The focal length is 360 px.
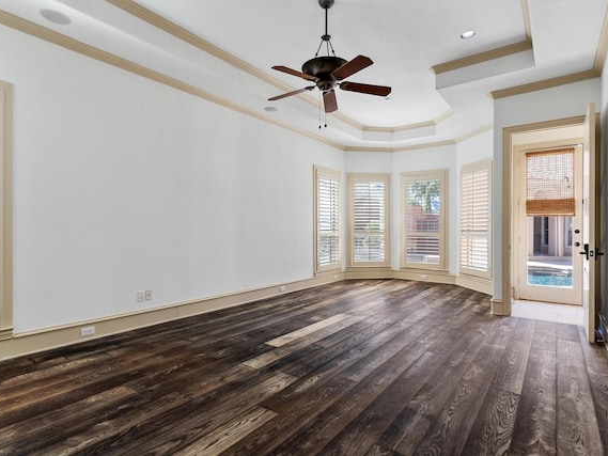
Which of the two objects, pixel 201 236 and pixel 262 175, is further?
pixel 262 175

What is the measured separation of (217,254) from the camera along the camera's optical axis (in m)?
5.02

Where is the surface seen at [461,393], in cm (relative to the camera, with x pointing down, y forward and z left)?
(115, 250, -109)

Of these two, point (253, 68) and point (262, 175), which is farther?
point (262, 175)

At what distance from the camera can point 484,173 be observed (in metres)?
6.18

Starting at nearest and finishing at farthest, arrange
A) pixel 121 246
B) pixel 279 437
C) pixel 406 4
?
pixel 279 437
pixel 406 4
pixel 121 246

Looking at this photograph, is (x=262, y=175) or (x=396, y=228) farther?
(x=396, y=228)

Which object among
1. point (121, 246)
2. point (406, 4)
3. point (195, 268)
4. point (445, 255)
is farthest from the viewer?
point (445, 255)

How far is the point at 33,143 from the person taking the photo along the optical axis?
10.7 feet

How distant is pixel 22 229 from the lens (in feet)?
10.5

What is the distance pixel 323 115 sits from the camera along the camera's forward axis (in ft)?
19.4

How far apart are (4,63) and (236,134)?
2700 millimetres

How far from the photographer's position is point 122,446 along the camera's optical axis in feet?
6.26

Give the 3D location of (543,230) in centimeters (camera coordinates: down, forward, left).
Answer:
(3, 542, -363)

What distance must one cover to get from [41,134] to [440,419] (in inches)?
155

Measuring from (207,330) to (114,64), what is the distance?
3.00 meters

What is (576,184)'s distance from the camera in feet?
16.8

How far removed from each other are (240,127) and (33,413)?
416 cm

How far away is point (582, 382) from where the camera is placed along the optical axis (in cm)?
266

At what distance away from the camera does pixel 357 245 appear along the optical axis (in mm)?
7848

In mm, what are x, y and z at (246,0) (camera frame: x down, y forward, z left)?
(-2023, 3212, 512)

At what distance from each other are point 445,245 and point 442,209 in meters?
0.71

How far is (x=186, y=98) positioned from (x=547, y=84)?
4.42 meters
